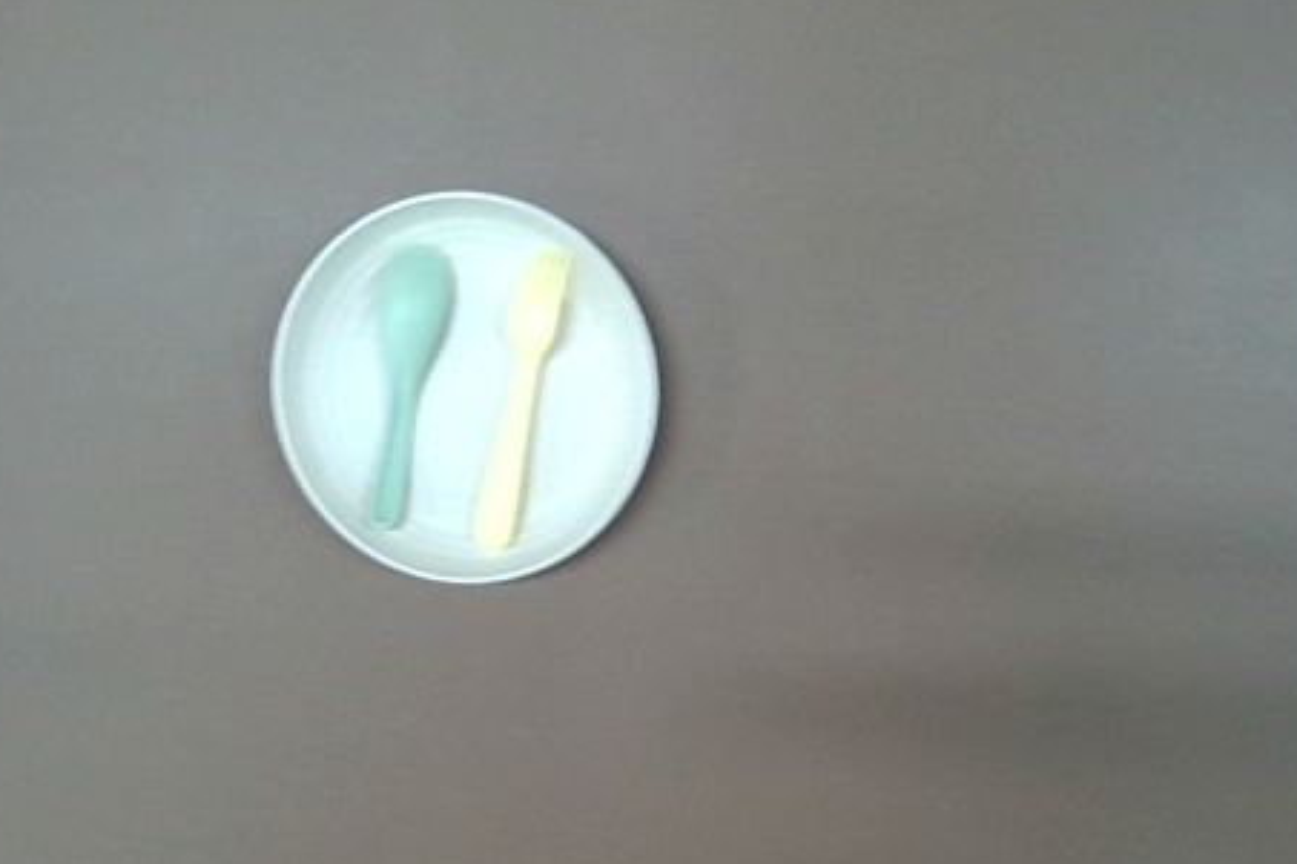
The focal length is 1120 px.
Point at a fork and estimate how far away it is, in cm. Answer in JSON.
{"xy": [535, 320], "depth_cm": 57.6}
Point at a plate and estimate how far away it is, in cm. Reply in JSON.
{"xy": [598, 394], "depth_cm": 58.8}
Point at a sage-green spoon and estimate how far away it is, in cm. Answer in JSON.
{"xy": [420, 276], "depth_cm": 57.8}
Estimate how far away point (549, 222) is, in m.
0.567
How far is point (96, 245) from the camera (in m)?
0.593
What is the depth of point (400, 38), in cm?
56.4
